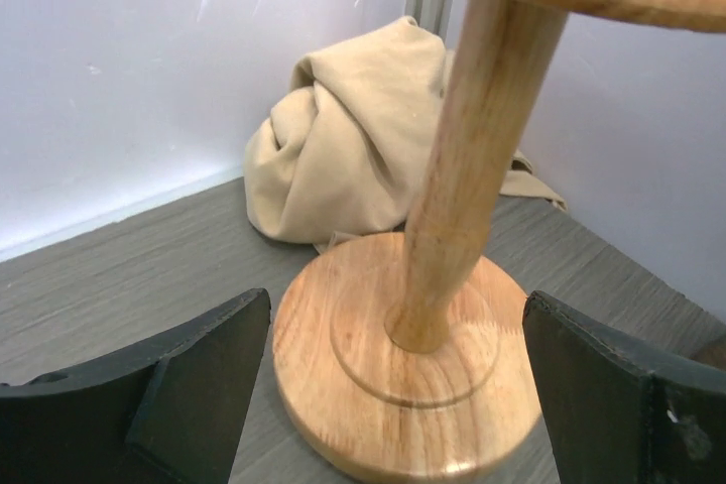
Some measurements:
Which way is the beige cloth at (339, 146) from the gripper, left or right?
Left, judging by the image.
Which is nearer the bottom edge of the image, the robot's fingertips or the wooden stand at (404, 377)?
The wooden stand at (404, 377) is closer to the bottom edge than the robot's fingertips.
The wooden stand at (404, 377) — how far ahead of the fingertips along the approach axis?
0.7 cm or so.
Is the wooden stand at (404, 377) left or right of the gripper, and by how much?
About 0.5 cm right, I think.
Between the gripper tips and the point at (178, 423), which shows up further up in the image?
In the image, the gripper tips appear further up.
